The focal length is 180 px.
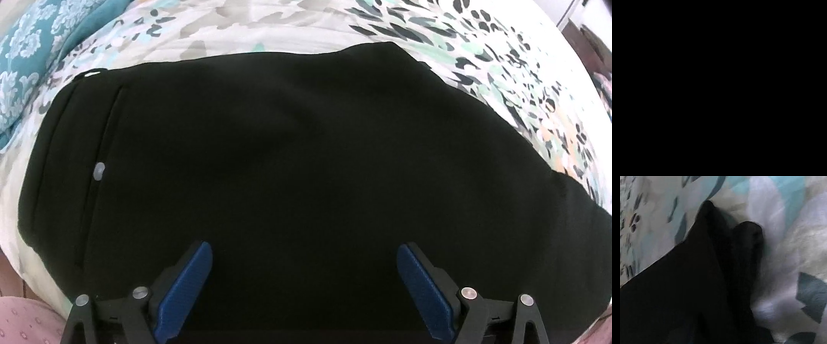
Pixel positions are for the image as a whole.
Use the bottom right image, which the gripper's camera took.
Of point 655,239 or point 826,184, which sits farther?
point 655,239

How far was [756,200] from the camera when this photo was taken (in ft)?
0.359

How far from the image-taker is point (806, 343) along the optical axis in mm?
76

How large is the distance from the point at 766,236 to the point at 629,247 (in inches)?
11.50

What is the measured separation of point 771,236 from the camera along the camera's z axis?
99 millimetres

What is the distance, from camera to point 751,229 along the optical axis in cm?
10.4

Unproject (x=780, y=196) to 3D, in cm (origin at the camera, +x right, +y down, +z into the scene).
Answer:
(3.2, -3.7, 9.6)

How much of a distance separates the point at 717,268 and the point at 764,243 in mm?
36

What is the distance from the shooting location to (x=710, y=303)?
0.117 m

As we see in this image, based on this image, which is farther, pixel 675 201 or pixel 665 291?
pixel 675 201

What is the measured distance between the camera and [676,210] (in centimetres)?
18.4

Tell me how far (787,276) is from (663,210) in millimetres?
172

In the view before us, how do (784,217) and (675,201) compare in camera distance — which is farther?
(675,201)

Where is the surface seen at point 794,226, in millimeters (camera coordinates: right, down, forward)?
(37, -17, 88)

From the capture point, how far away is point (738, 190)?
122 millimetres

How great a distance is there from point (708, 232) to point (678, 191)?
84 mm

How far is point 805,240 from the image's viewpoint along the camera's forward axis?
0.273 feet

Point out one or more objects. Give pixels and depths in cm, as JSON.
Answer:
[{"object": "black cloth", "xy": [687, 300], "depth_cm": 13.3}]
